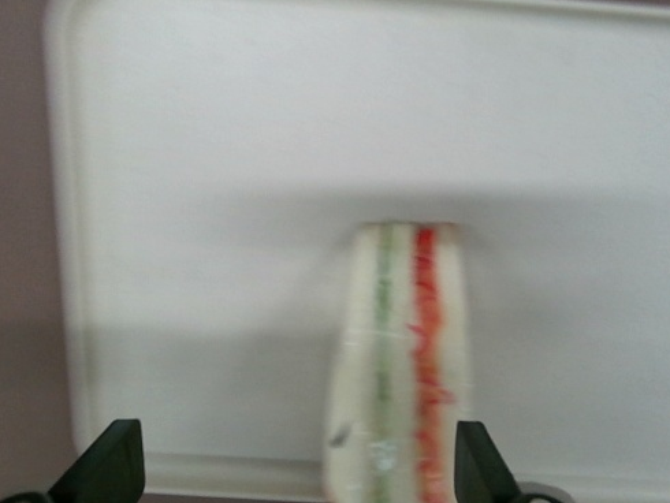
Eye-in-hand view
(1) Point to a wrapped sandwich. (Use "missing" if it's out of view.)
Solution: (395,390)
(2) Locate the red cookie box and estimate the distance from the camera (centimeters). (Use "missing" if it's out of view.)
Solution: missing
